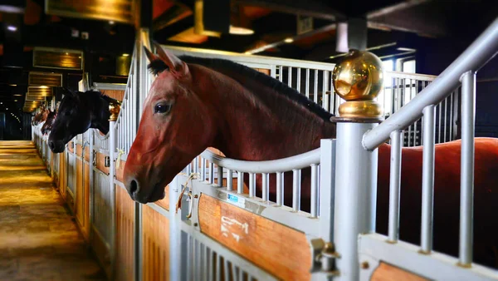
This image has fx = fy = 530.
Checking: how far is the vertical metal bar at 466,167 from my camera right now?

117.5 centimetres

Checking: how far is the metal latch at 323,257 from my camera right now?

142.0 centimetres

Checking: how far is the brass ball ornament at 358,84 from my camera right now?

133.7 centimetres

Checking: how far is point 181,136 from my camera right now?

210.1 centimetres

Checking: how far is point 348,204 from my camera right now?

136.6 centimetres

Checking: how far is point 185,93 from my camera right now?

212.3 centimetres

